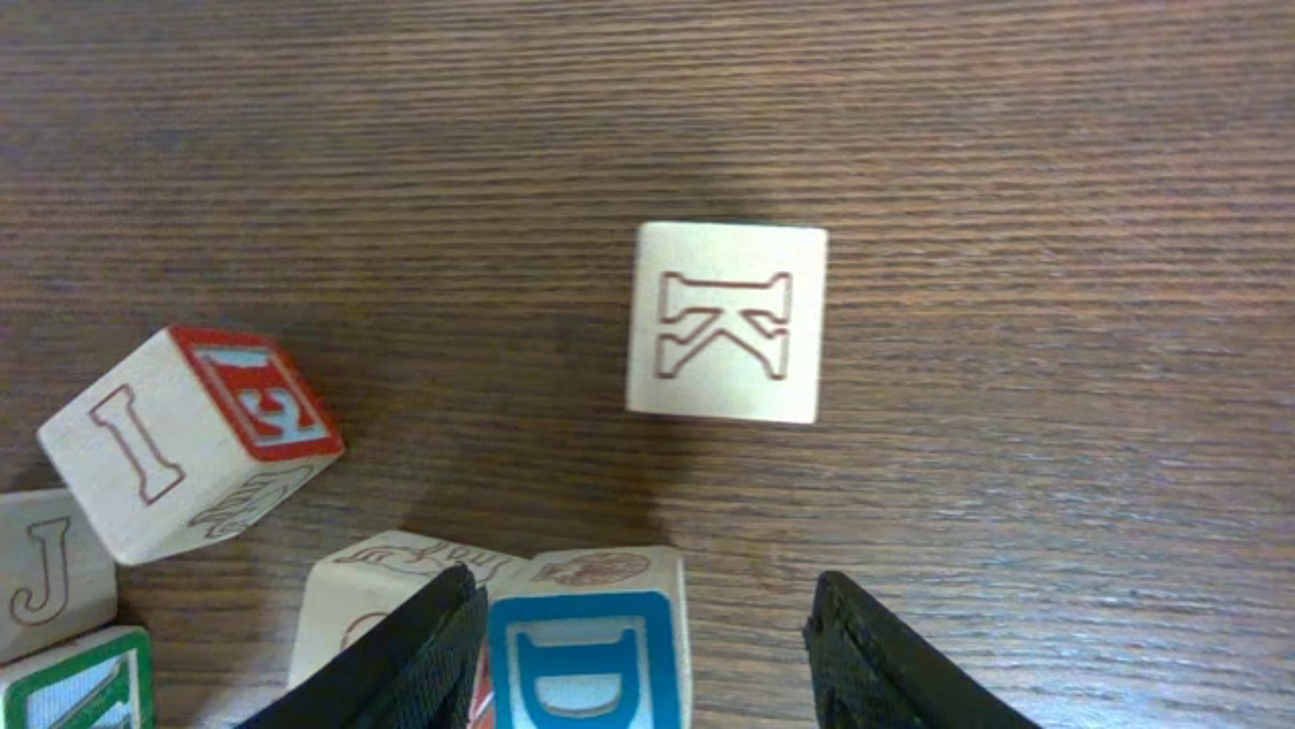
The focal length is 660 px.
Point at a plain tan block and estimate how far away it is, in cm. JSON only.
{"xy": [55, 563], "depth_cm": 13.1}
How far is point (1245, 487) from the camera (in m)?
0.12
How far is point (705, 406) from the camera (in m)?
0.10
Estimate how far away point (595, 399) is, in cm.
13.6
